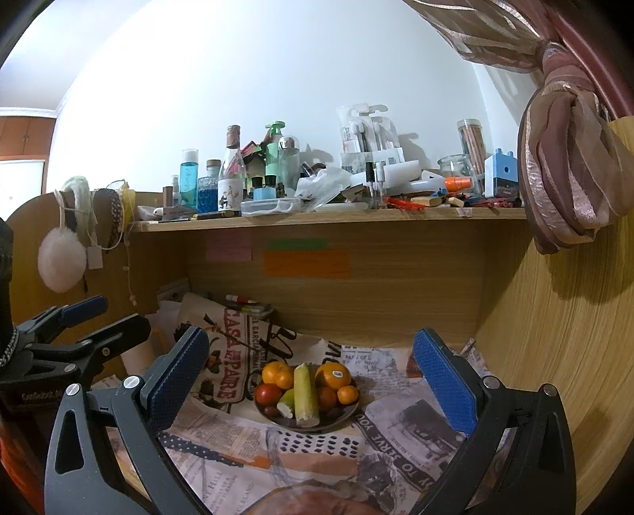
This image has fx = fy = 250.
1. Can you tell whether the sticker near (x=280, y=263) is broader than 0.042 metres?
Yes.
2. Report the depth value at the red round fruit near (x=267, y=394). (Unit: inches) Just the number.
14.7
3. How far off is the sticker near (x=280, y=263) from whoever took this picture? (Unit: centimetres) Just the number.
58.0
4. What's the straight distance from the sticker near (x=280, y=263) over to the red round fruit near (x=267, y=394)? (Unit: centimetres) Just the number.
30.4
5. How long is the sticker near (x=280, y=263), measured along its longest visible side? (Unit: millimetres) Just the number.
207
